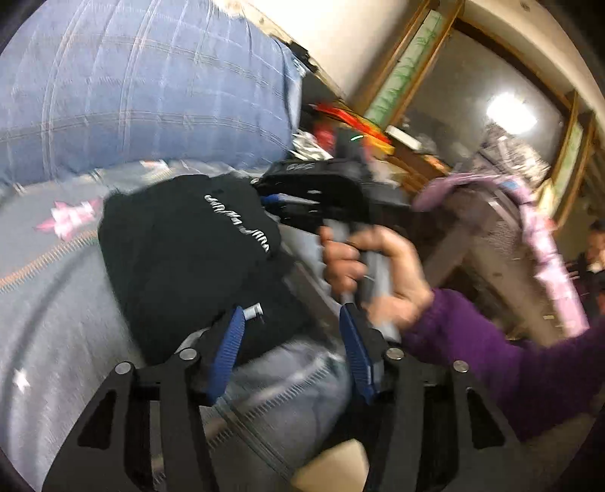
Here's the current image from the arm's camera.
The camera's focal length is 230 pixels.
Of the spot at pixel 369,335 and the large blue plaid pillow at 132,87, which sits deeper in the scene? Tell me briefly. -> The large blue plaid pillow at 132,87.
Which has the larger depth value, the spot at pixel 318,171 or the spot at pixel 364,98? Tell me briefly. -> The spot at pixel 364,98 is deeper.
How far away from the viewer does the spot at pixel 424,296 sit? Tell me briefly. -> Depth: 178 millimeters.
